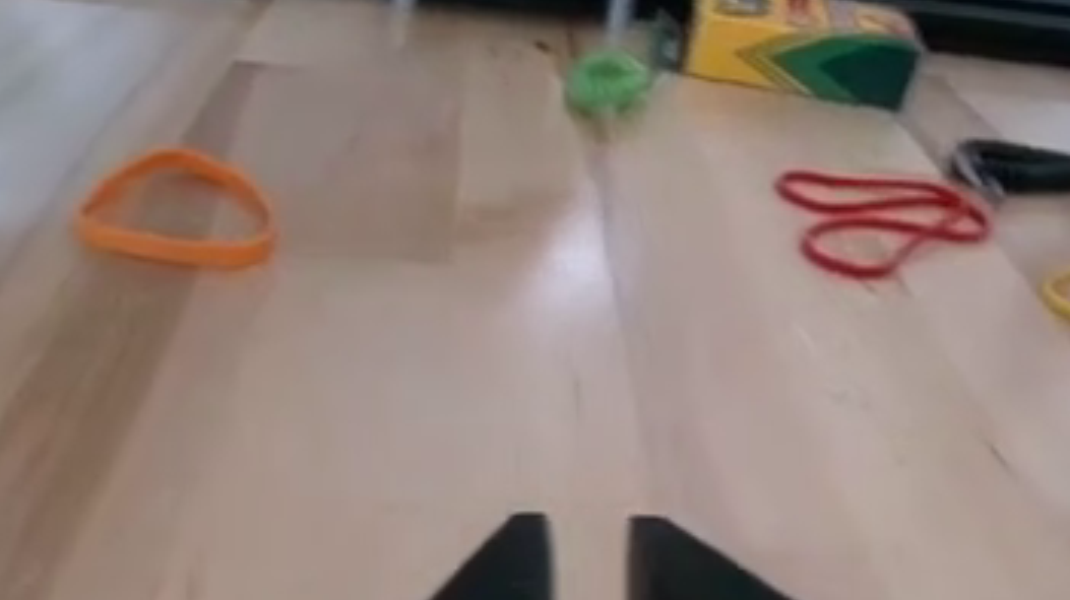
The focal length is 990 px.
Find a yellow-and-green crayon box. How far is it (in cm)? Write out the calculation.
Location: (794, 41)
Opposite edges: (692, 24), (915, 63)
Size in pixels = √((915 - 692)² + (63 - 24)²) = 226 px
Real size ≈ 9.5 cm
Depth = focal length × real size / size in pixels = 990 × 9.5 / 226 = 41.6 cm
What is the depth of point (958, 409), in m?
0.247
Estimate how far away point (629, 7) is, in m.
0.480
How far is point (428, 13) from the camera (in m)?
0.473
